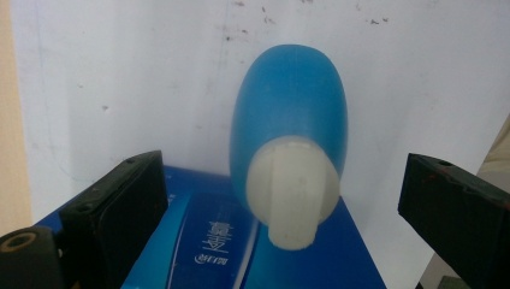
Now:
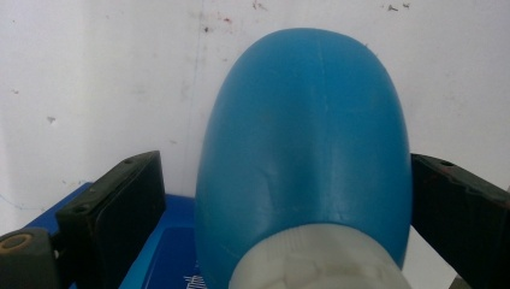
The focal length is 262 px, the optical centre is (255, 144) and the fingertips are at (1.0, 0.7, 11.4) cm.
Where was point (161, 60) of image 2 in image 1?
[192, 62]
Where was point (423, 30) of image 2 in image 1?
[400, 39]
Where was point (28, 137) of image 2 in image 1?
[86, 122]
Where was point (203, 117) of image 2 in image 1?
[224, 108]
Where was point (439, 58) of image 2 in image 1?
[414, 61]
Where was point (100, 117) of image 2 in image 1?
[143, 106]
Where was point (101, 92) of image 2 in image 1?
[145, 86]
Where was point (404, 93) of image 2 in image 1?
[386, 89]
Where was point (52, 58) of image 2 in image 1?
[109, 60]
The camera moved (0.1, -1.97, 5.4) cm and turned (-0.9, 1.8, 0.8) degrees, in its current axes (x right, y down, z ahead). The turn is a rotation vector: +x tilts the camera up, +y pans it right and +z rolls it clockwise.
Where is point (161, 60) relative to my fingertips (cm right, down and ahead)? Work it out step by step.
Match in image 1: (192, 62)
Lens distortion: small
Corrected for the turn = (192, 62) rotated by (0.9, -1.8, -0.8) degrees = (182, 58)
Disparity in x = 182 - 161 = 21 px
Pixels from centre = 182 - 255 = -73 px
Depth = (focal length · move right - pixels from centre · move ahead) / disparity = (262 · 0.1 - (-73) · 5.4) / 21 = (26.2 - (-394.2)) / 21 = 420.4 / 21 = 20.0 cm
Right of the camera = (x - centre x) · depth / focal length = (161 - 255) · 20.0 / 262 = -7.2 cm
Down from the camera = (y - centre y) · depth / focal length = (60 - 144) · 20.0 / 262 = -6.4 cm
From the fingertips = (right, down, depth) - fingertips = (-7.2, -6.4, 20.0) - (1.0, 0.7, 11.4) = (-8.2, -7.1, 8.6) cm
If I closed now, would that point be between the fingertips? no
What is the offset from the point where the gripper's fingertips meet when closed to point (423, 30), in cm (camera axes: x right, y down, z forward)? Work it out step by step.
Match in image 1: (400, 39)
Lens distortion: small
Corrected for the turn = (400, 39) rotated by (0.9, -1.8, -0.8) degrees = (389, 34)
Disparity in x = 389 - 423 = -34 px
Pixels from centre = 389 - 255 = 134 px
Depth = (focal length · move right - pixels from centre · move ahead) / disparity = (262 · 0.1 - 134 · 5.4) / (-34) = (26.2 - 723.6) / (-34) = -697.4 / (-34) = 20.5 cm
Right of the camera ≈ 13.4 cm
Down from the camera ≈ -9.0 cm
From the fingertips = (right, down, depth) - fingertips = (13.4, -9.0, 20.5) - (1.0, 0.7, 11.4) = (12.4, -9.7, 9.1) cm
If I closed now, would that point be between the fingertips? no
